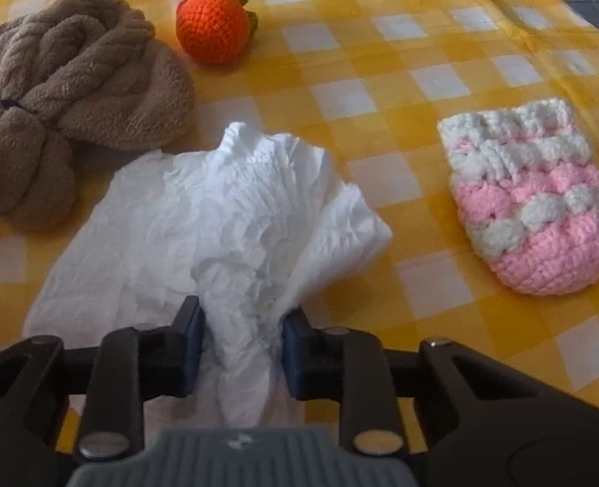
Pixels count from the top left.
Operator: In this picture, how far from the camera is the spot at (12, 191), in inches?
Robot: 6.5
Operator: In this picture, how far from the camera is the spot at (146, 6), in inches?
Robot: 10.5
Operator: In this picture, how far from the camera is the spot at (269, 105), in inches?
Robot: 9.1
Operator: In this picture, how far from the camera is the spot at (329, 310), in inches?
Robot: 7.1
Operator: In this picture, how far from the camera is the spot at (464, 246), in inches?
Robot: 7.8
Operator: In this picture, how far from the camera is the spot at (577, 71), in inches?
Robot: 10.3
